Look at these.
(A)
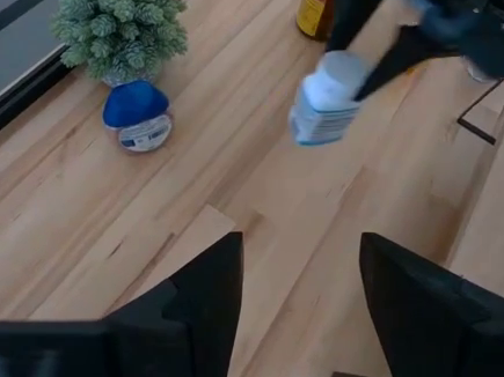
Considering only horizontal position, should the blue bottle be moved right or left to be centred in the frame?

right

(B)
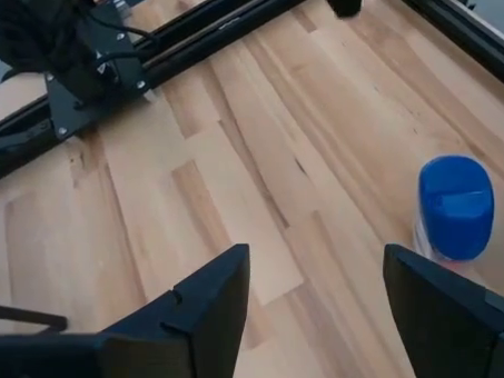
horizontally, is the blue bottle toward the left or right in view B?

right

